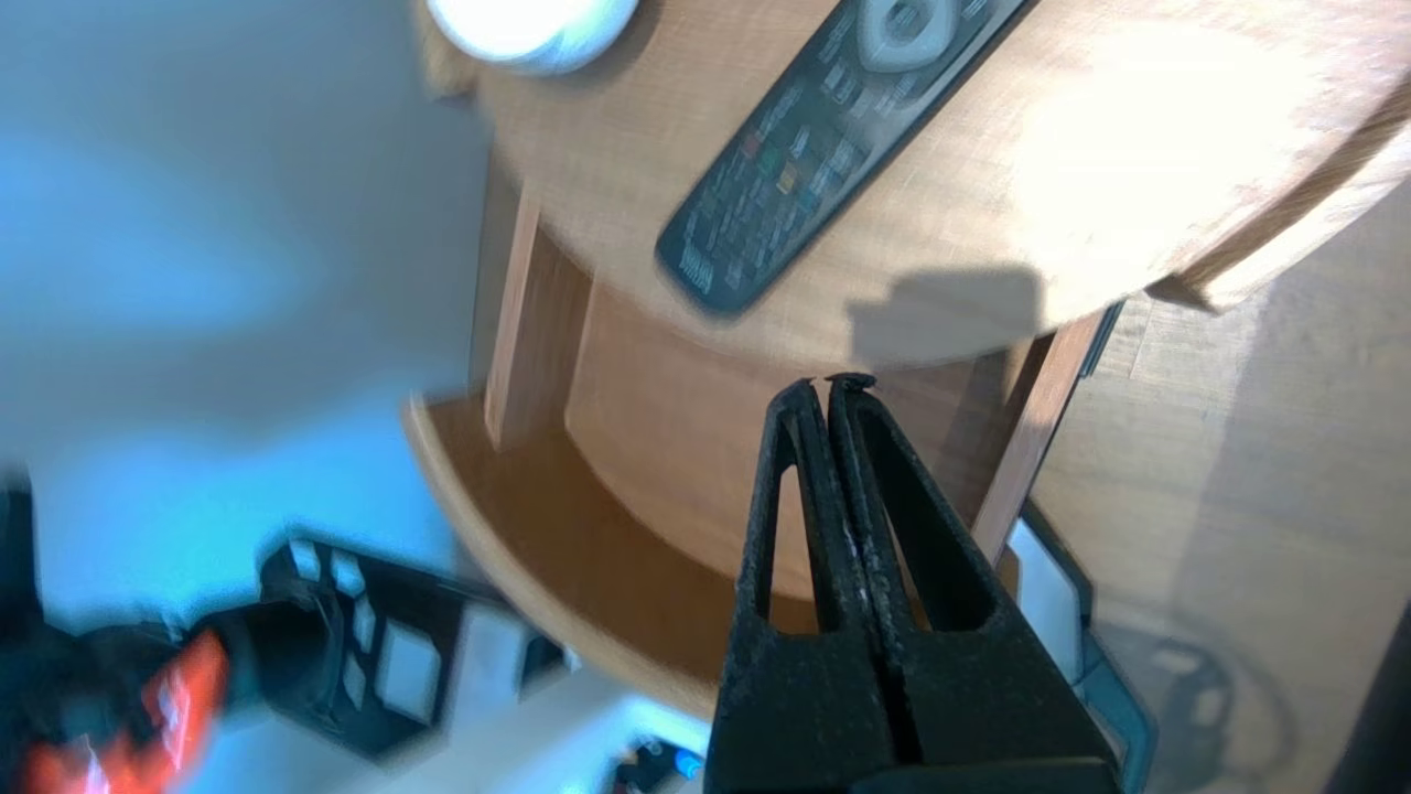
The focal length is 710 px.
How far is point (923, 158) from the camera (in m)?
0.27
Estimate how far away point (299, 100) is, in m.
0.73
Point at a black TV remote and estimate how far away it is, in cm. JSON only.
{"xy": [860, 89], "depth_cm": 25.8}
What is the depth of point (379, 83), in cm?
80.0
